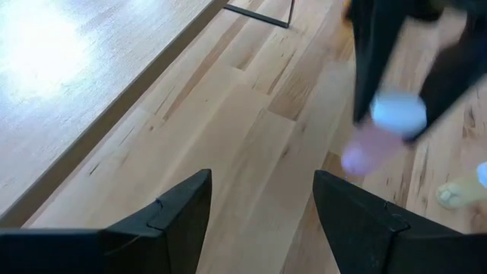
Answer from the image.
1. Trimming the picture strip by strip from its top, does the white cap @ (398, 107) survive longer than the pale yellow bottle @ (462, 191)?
No
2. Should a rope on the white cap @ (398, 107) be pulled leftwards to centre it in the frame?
Yes
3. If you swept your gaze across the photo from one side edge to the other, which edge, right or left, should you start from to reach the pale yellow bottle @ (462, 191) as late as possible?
Left
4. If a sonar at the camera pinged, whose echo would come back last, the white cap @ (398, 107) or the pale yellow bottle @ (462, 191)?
The pale yellow bottle
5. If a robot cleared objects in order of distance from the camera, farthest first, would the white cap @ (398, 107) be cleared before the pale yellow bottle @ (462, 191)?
No
